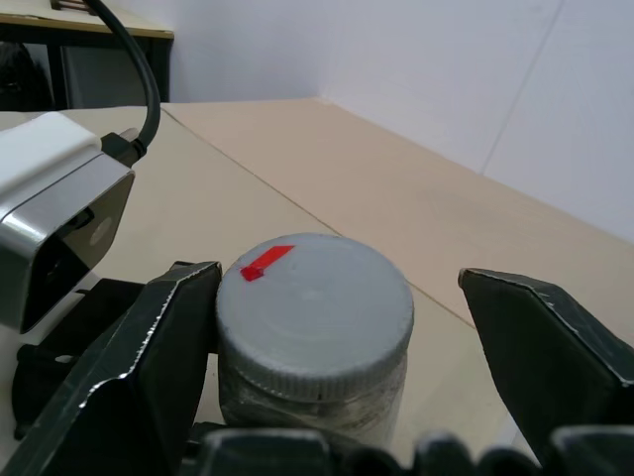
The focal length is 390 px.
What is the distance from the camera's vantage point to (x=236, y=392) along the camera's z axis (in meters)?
0.083

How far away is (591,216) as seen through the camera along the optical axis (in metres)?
0.581

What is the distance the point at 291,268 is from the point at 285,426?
33mm

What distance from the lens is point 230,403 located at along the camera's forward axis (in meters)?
0.086

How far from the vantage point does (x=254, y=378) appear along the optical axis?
0.250 ft

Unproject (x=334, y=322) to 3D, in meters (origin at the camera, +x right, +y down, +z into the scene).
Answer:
(0.004, 0.017, 0.079)

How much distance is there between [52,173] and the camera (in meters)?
0.098

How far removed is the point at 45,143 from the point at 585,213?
684 mm

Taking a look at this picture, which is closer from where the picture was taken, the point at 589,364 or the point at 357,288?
the point at 589,364

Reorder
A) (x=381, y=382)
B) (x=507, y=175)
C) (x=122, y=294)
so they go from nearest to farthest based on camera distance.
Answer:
(x=381, y=382)
(x=122, y=294)
(x=507, y=175)

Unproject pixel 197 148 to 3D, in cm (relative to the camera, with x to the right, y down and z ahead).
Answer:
(-15.2, -11.7, 51.5)

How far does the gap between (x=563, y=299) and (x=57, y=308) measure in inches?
5.61

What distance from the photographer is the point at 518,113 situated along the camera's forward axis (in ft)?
1.993

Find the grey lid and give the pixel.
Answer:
(315, 309)

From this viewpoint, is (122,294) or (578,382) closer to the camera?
(578,382)

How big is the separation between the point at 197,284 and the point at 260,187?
0.382m

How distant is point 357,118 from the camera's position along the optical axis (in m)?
0.803

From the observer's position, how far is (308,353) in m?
0.073
